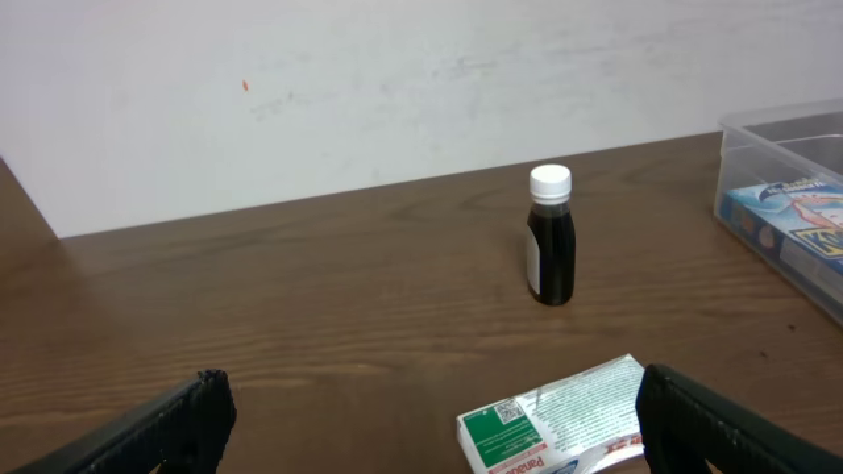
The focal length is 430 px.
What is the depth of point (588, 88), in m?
0.56
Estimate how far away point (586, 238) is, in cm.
43.2
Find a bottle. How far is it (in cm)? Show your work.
Pixel: (551, 241)
Edges: (527, 235), (573, 235)
Apparent size = 573 - 527 = 46 px
Physical size: about 3.5 cm
Depth = focal length * physical size / apparent size = 430 * 3.5 / 46 = 32.7 cm
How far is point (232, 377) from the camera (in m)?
0.34
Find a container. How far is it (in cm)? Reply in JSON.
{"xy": [780, 182], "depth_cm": 32.9}
